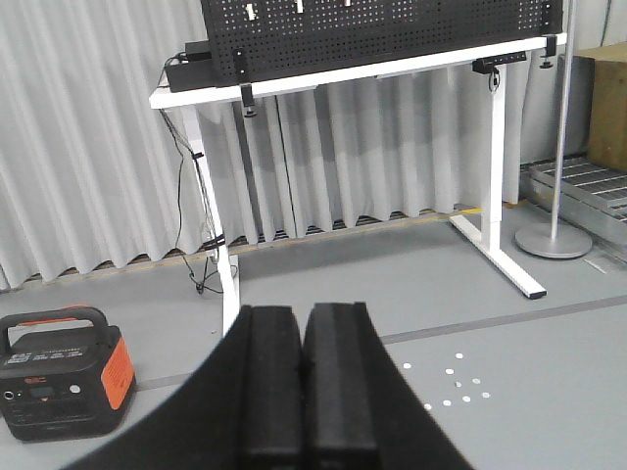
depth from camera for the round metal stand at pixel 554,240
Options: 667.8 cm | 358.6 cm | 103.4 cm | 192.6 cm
192.6 cm

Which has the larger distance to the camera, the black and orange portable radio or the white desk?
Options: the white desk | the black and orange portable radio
the white desk

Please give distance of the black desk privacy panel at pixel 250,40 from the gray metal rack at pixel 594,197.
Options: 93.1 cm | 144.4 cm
144.4 cm

